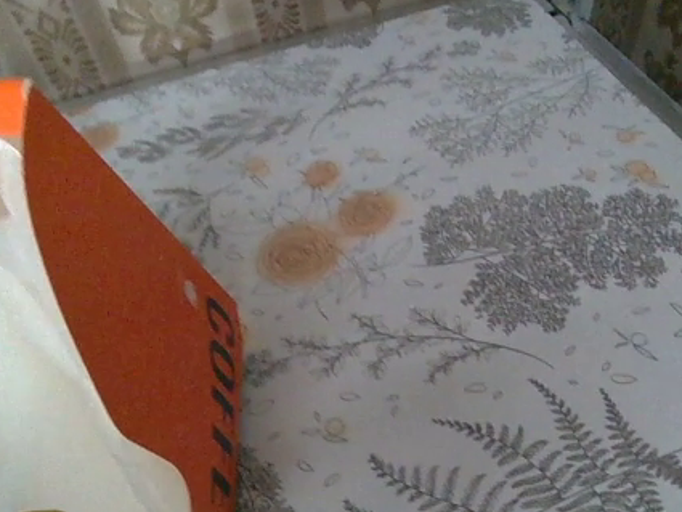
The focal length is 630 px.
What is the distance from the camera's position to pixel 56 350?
15.8 cm

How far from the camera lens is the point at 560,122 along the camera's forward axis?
349mm

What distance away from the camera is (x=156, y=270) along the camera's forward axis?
217mm

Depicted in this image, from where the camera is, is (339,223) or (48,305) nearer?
(48,305)

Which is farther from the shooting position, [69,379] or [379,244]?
[379,244]

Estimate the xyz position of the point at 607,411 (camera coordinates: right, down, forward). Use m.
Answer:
(0.105, 0.061, 0.238)

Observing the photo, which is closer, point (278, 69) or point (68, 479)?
point (68, 479)

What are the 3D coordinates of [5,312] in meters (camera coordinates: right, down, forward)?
(-0.082, 0.014, 0.158)

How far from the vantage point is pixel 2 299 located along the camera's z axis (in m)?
0.159

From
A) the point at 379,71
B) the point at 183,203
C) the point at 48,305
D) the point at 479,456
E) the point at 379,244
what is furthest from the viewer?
the point at 379,71

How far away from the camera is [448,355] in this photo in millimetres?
263

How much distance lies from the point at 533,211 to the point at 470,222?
0.032 meters

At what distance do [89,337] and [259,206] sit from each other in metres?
0.176

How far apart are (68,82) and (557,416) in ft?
1.224

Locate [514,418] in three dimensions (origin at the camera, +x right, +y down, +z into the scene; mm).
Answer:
(69, 64, 241)

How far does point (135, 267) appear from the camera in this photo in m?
0.204

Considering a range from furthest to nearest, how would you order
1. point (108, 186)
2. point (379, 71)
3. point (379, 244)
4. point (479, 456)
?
point (379, 71)
point (379, 244)
point (479, 456)
point (108, 186)

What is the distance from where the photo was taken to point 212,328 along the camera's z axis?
24.3 cm

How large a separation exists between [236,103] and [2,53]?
0.152 meters

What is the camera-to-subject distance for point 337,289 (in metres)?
0.292

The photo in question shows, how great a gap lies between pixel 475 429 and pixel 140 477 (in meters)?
0.128

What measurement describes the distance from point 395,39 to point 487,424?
0.274m

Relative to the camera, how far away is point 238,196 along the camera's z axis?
0.339 m
